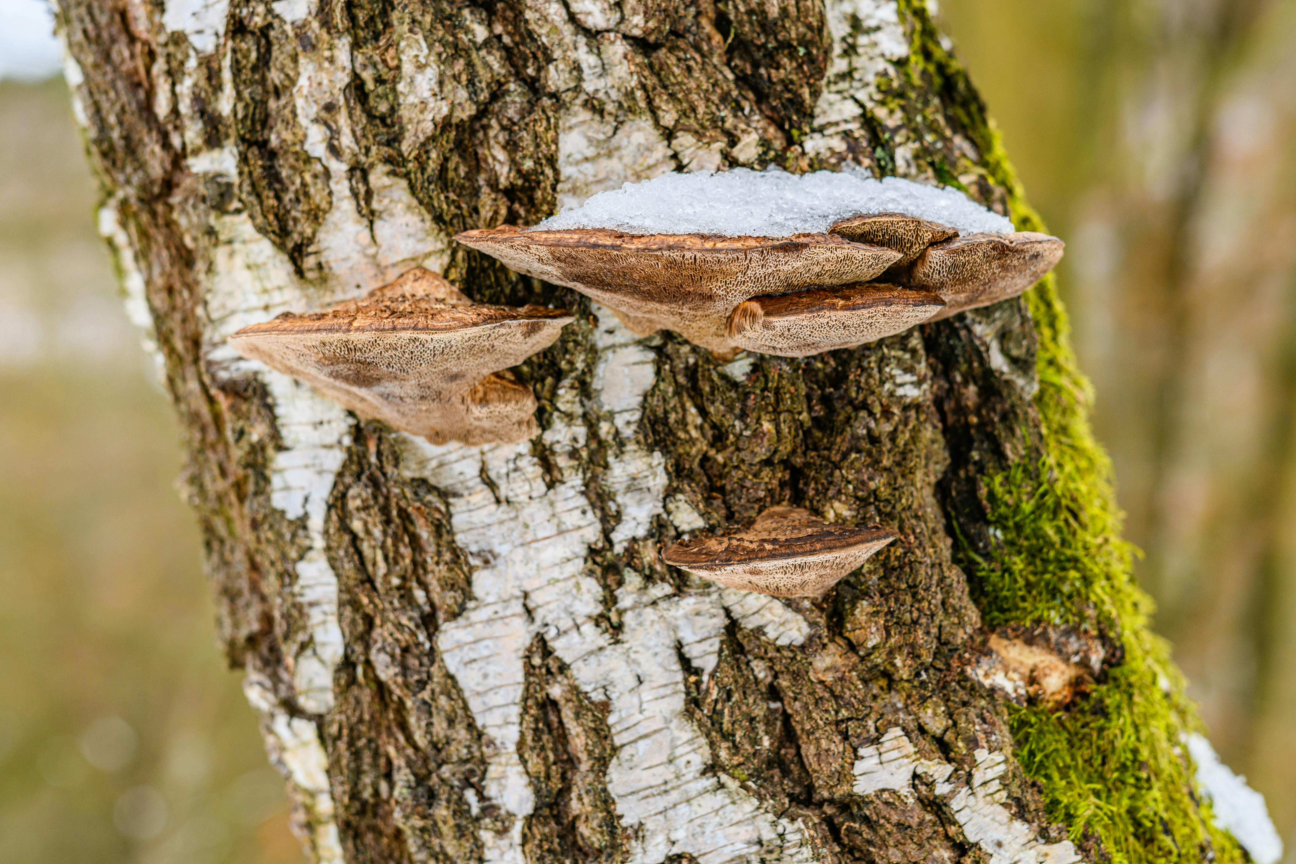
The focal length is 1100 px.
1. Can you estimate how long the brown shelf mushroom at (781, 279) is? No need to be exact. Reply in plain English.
It comes to about 151 millimetres.
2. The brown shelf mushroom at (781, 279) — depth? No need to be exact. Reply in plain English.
Close to 282 millimetres.
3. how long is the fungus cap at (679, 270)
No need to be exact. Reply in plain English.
My estimate is 109 millimetres.
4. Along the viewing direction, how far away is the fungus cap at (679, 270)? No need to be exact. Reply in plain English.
I'd estimate 273 millimetres.
